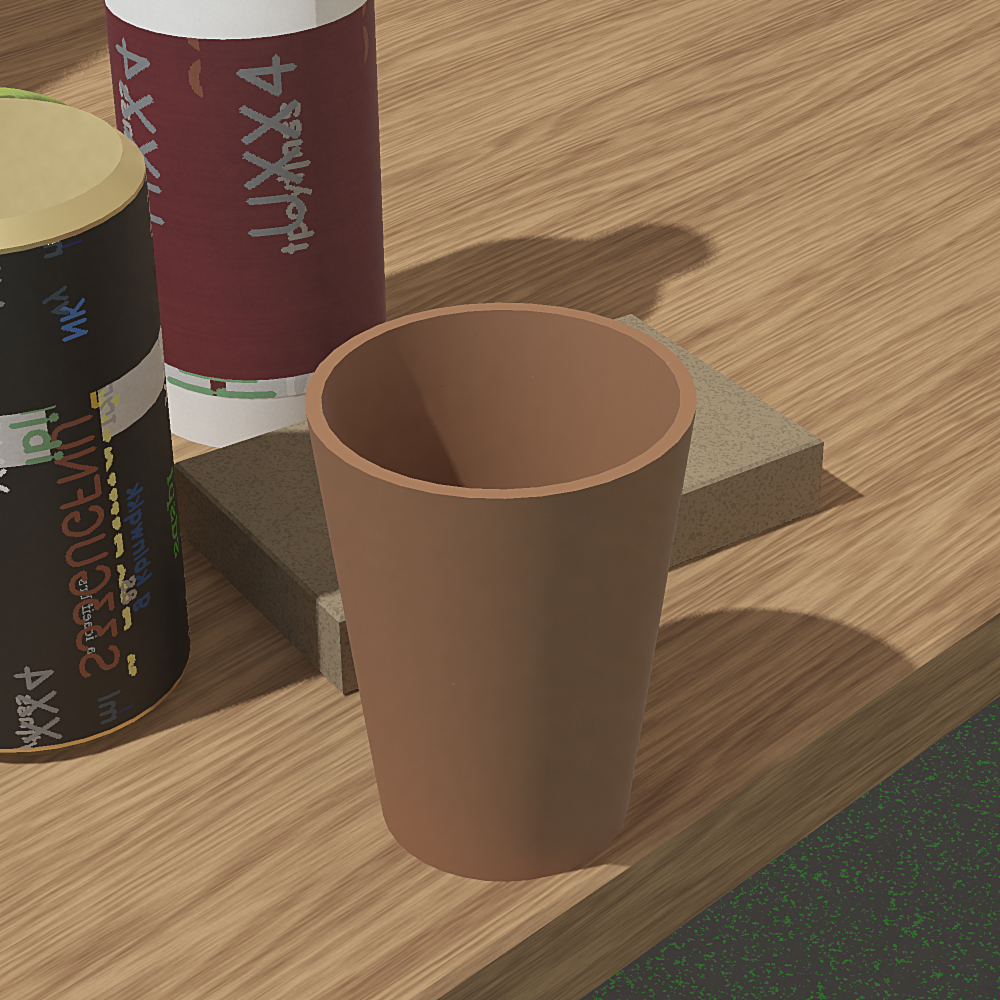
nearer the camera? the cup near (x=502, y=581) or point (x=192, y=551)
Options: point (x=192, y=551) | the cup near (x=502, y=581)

the cup near (x=502, y=581)

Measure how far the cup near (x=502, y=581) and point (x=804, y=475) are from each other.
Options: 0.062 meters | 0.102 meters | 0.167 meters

0.167 meters

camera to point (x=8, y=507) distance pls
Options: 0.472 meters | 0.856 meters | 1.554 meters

0.472 meters

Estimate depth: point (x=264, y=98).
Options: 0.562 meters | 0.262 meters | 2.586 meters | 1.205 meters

0.562 meters

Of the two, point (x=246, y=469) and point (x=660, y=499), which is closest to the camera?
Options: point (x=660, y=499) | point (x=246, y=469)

point (x=660, y=499)

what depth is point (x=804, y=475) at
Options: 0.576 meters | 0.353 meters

0.576 meters

